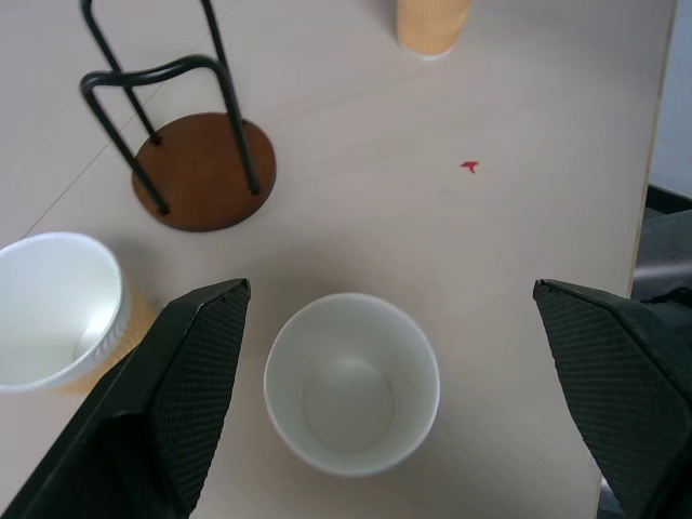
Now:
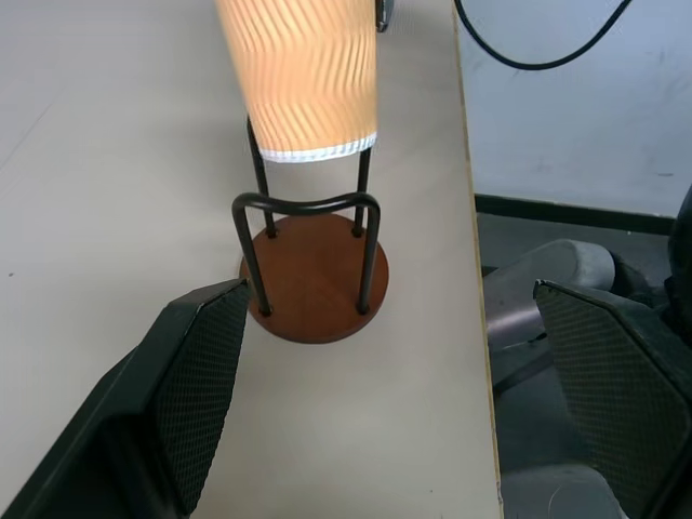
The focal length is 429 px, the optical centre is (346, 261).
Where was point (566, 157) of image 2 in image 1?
out of view
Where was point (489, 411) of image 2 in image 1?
hidden
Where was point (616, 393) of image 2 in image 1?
on the gripper
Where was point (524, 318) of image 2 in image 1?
[639, 275]
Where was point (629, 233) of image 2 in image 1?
out of view
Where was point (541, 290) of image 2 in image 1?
on the gripper
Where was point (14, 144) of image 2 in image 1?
out of view
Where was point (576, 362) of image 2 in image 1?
on the gripper
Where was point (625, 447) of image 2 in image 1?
on the gripper
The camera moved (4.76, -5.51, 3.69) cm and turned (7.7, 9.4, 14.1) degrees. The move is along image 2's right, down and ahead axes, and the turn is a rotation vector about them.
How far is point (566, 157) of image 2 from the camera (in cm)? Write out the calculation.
Match in image 1: out of view, so can't triangulate
Depth ≈ 94.0 cm
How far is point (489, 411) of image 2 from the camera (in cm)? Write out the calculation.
Match in image 1: hidden, so can't triangulate
Depth ≈ 26.6 cm
